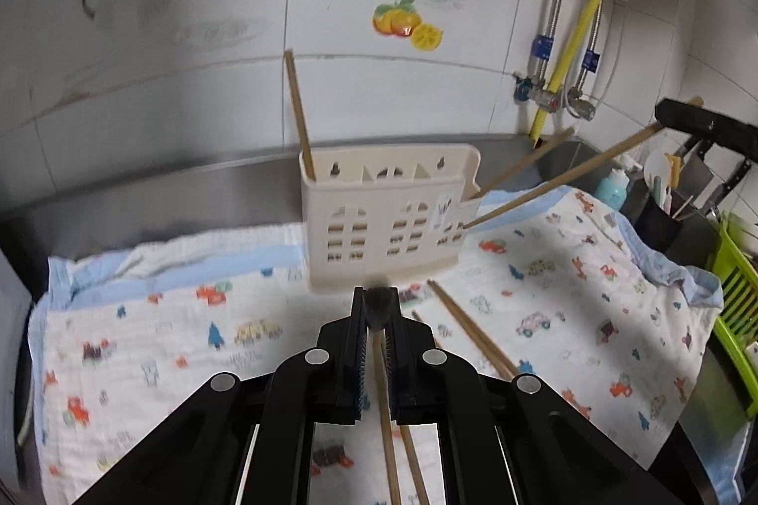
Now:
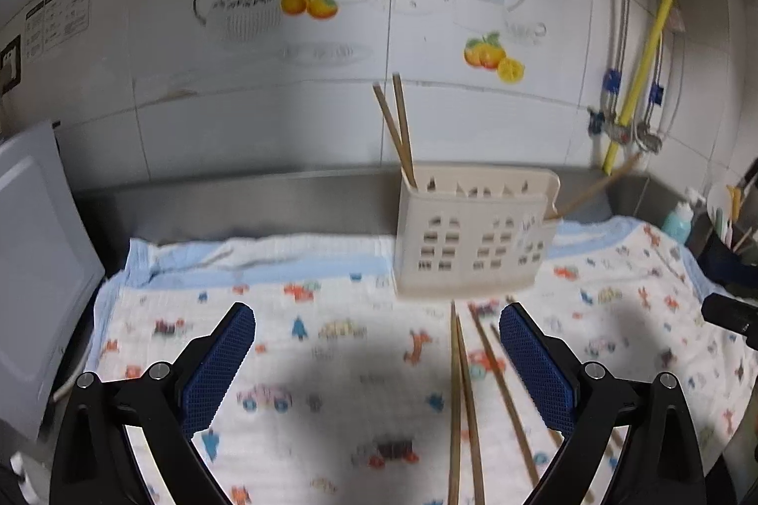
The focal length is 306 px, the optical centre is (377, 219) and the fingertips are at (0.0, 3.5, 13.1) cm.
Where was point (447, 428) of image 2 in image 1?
[377, 428]
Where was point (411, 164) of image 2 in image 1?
[310, 154]
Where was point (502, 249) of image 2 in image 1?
[417, 233]
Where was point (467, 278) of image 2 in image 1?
[382, 265]
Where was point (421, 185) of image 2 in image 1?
[321, 176]
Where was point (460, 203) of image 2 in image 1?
[366, 192]
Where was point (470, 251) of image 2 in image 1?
[382, 239]
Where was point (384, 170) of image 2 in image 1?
[288, 155]
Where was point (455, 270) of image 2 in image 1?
[368, 259]
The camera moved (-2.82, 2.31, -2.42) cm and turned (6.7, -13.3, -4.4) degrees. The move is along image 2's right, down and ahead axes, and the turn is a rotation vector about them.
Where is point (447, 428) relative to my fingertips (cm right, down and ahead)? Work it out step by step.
Match in image 1: (377, 428)
Lens distortion: large, but it mostly cancels out here
With the camera's turn undone = (377, 428) rotated by (-6.7, 13.3, 4.4) degrees = (433, 493)
Shift in y = 493 - 428 = 65 px
Pixels from centre = 493 - 219 = 274 px
Depth = (focal length * move down - pixels from centre * move ahead) / shift = (306 * 2.31 - 274 * (-2.42)) / 65 = (706.86 - (-663.08)) / 65 = 1369.94 / 65 = 21.1 cm
Right of the camera: about 6.0 cm
Down from the camera: about 17.9 cm
From the fingertips = (right, down, depth) - fingertips = (6.0, 17.9, 21.1) - (0.0, 3.5, 13.1) = (6.0, 14.4, 8.0) cm
Would the fingertips close on that exact spot? no
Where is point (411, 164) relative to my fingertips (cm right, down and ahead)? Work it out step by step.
Match in image 1: (310, 154)
Lens distortion: too large to triangulate
Depth by eye: about 30.2 cm
Right of the camera = (x - centre x) * depth / focal length = (411 - 377) * 30.2 / 306 = 3.4 cm
Down from the camera = (y - centre y) * depth / focal length = (164 - 219) * 30.2 / 306 = -5.4 cm
From the fingertips = (right, down, depth) - fingertips = (3.4, -5.4, 30.2) - (0.0, 3.5, 13.1) = (3.4, -8.9, 17.1) cm
Would the fingertips close on that exact spot? no
